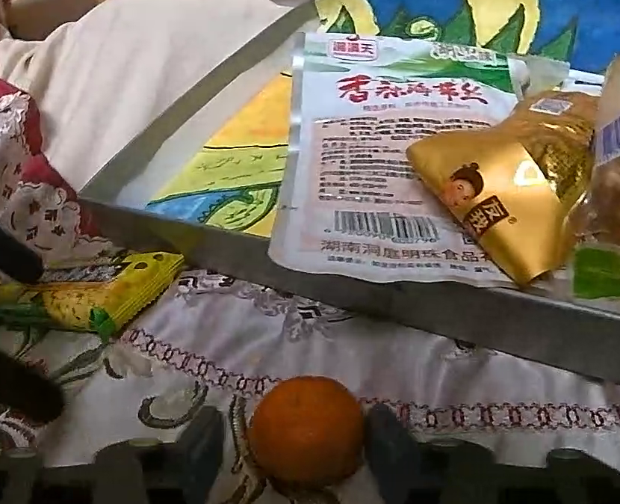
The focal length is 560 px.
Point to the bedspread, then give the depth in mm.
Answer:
(513, 443), 142 mm

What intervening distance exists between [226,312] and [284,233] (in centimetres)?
7.0

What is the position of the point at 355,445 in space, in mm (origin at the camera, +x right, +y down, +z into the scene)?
(12, 50, 140)

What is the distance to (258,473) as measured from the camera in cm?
15.2

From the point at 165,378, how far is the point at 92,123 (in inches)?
9.30

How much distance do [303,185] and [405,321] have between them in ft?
0.185

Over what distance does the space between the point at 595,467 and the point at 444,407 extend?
0.263 feet

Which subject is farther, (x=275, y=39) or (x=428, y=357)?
(x=275, y=39)

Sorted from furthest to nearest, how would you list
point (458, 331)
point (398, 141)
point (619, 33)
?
point (619, 33), point (398, 141), point (458, 331)

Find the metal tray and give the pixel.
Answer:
(550, 339)

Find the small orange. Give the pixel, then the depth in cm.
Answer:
[308,428], 13.7 cm

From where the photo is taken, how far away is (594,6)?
27.9 centimetres

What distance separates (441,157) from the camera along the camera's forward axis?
16.8 cm

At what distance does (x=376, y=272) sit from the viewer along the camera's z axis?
0.145 m

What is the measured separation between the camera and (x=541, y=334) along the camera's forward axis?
5.78 inches

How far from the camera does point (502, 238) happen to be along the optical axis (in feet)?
0.479

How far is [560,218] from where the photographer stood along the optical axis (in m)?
0.143

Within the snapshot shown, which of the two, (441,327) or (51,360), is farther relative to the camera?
(51,360)

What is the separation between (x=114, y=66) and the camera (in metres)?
0.386

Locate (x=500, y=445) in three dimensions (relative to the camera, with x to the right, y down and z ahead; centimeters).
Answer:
(5.3, 5.3, 14.2)

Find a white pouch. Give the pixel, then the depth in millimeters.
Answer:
[379, 159], 190 millimeters
